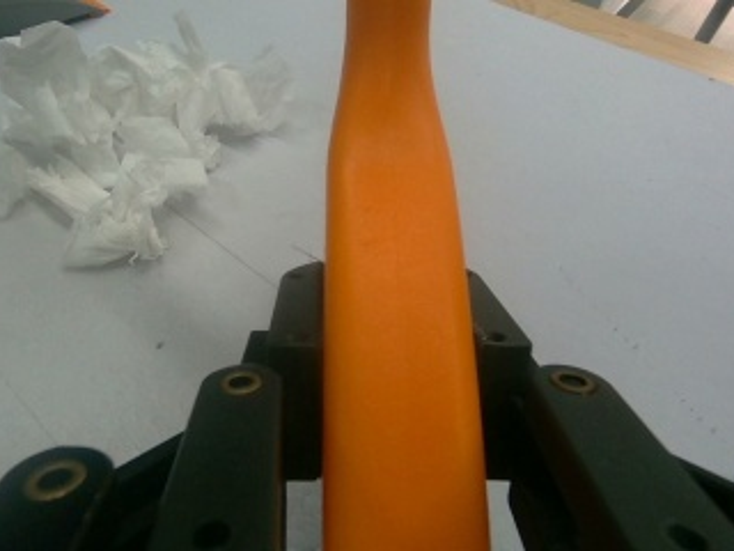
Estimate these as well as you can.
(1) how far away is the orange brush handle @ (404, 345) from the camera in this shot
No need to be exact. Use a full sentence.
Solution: The orange brush handle @ (404, 345) has a depth from the camera of 0.08 m.
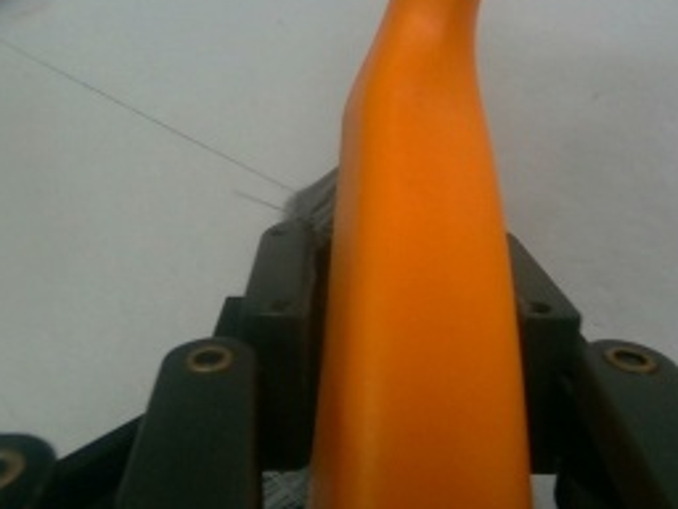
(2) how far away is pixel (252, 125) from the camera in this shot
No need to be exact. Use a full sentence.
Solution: Pixel (252, 125) has a depth from the camera of 0.18 m.
